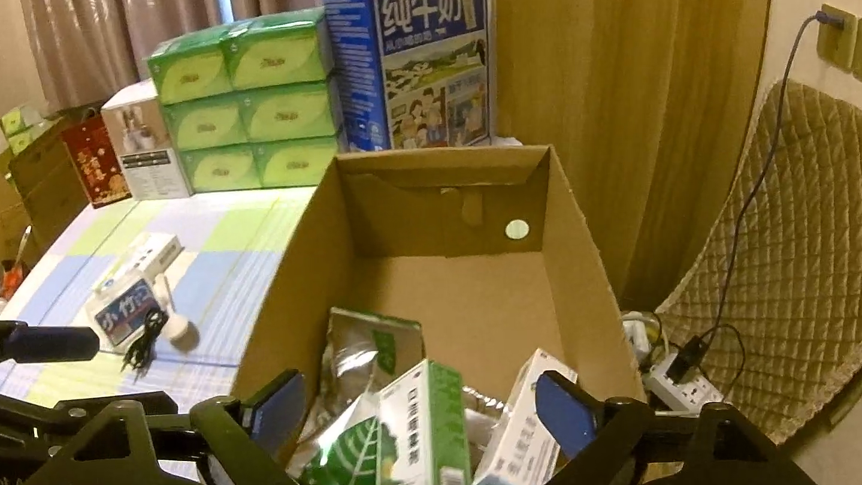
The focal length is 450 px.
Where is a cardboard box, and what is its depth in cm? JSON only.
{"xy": [399, 232], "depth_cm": 46.4}
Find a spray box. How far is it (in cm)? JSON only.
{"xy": [423, 443], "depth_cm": 23.9}
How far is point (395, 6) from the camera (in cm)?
46.0
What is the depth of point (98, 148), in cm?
58.6
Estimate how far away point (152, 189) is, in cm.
63.5
